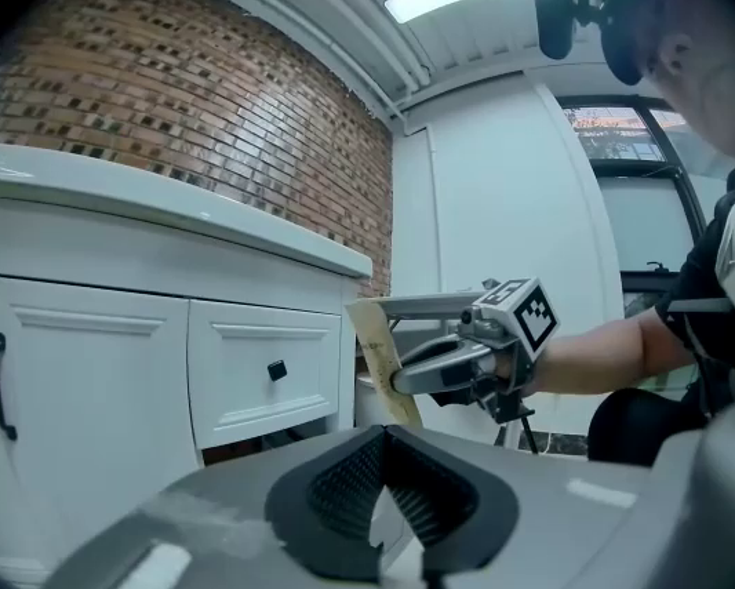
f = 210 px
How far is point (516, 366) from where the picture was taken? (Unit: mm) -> I'd estimate 173 mm.
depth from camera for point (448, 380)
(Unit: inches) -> It's about 7.2 in away.
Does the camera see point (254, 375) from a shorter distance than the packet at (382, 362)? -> no
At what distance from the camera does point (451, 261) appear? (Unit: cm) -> Point (451, 261) sits about 109.7 cm away.
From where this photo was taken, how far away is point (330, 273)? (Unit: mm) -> I'd say 436 mm.
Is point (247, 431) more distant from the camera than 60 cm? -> no
